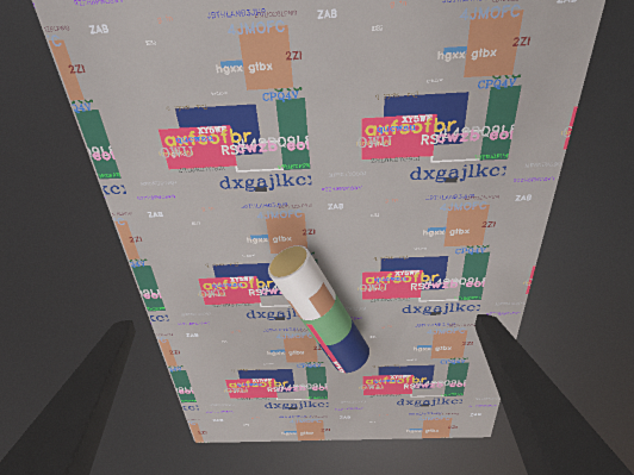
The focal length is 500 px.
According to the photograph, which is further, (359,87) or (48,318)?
(48,318)

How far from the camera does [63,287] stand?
0.634 ft

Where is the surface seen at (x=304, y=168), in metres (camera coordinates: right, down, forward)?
(-0.004, -0.020, 0.143)

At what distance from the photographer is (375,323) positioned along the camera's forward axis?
7.20 inches

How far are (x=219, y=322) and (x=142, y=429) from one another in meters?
0.11

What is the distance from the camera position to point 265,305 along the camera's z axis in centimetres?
17.8

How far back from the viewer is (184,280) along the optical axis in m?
0.17

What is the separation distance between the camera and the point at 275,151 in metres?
0.14

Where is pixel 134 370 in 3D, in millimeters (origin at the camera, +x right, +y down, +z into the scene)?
(-82, 59, 225)

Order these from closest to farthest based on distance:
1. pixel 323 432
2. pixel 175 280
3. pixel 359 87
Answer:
pixel 359 87, pixel 175 280, pixel 323 432

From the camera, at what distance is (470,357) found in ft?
0.64

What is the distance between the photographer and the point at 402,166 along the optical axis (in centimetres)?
14.3

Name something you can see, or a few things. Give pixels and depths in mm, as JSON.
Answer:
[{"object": "book", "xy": [334, 158], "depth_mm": 141}, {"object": "battery", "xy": [318, 307], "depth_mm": 159}]

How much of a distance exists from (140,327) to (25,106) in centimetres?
9.8

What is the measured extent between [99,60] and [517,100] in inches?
4.22

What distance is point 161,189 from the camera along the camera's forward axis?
0.15 metres

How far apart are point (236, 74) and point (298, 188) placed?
0.04 m

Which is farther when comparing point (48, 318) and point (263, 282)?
point (48, 318)
